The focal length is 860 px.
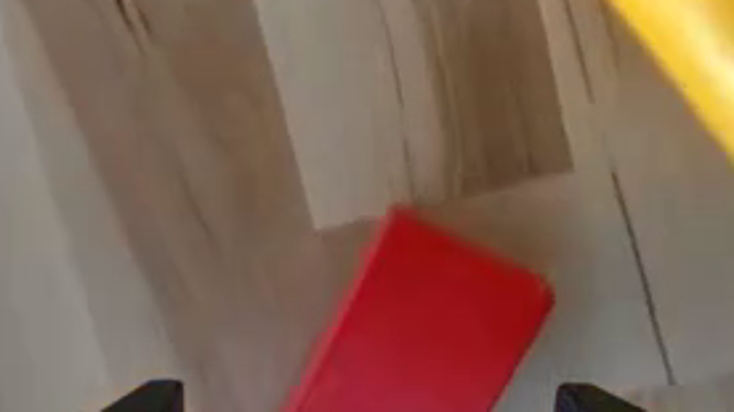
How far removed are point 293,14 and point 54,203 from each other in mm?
55

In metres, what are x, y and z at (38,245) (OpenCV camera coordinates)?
(-0.061, 0.007, 0.155)

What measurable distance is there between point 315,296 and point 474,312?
0.03 meters

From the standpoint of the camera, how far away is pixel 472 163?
0.490 feet

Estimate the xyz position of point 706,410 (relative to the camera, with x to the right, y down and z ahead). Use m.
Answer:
(0.059, 0.036, 0.152)

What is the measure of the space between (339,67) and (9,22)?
5.9 centimetres

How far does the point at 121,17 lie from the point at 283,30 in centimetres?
2.8

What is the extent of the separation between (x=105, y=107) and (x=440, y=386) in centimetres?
7.6

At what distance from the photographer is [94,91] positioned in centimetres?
15.1

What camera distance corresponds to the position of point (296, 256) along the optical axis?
0.501 ft

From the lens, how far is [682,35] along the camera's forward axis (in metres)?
0.12

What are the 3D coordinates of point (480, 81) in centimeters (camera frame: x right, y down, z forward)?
(1.8, -2.1, 14.8)

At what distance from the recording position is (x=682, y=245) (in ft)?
0.49

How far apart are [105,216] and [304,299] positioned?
39 millimetres

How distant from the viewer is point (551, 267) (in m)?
0.15

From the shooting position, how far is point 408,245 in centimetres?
13.7

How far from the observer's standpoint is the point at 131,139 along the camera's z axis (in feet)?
0.50

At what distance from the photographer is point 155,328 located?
15.6 cm
